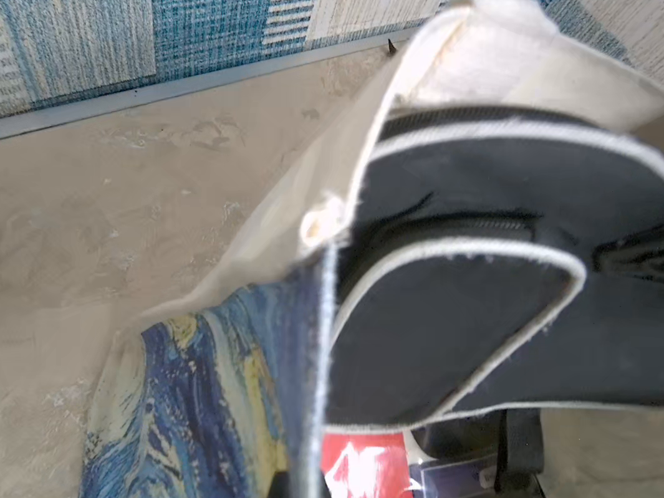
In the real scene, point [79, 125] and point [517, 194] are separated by 41cm, point to point.
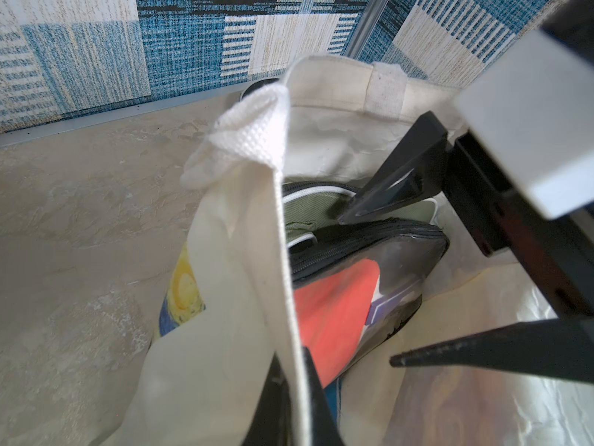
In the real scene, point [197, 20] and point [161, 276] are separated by 38cm, point to point.
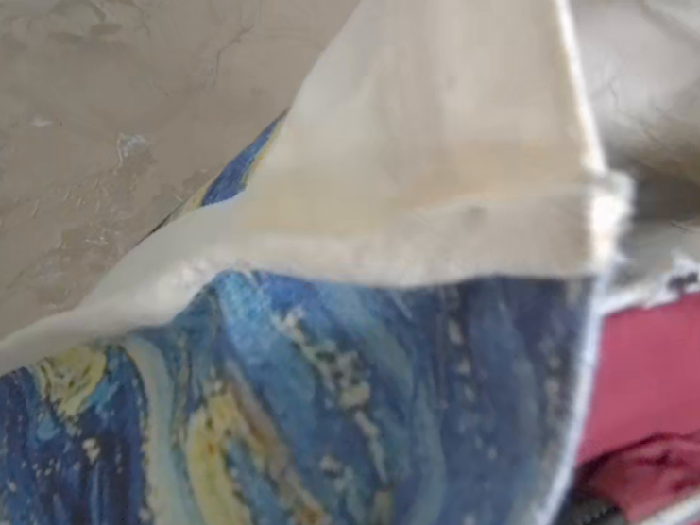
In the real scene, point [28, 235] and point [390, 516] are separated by 29cm, point to point.
